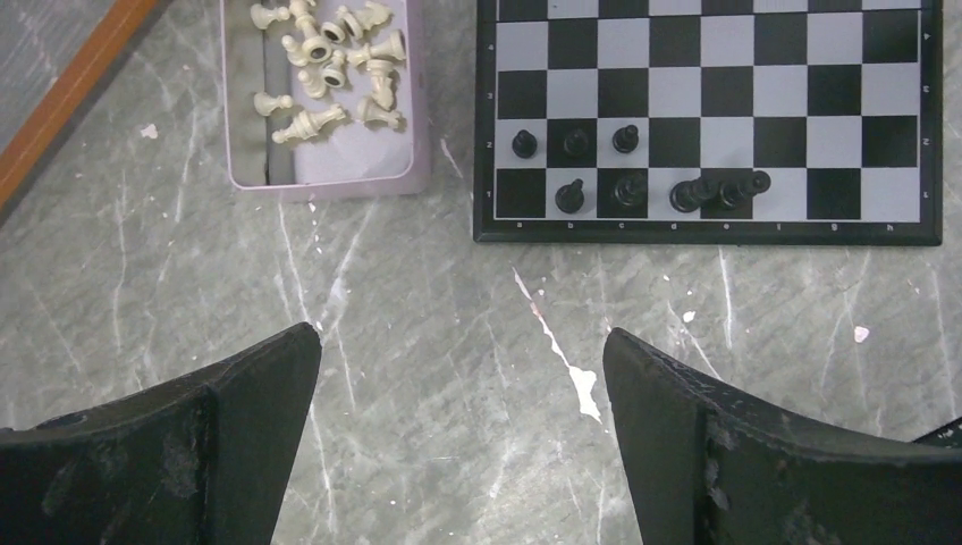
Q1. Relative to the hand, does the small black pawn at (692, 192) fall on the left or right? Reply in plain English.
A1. Right.

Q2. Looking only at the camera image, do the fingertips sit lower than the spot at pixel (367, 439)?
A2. No.

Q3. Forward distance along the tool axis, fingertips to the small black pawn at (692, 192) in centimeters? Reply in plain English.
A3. That'd be 12.9 cm.

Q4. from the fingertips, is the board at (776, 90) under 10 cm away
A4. No

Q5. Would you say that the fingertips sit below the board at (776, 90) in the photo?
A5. Yes.

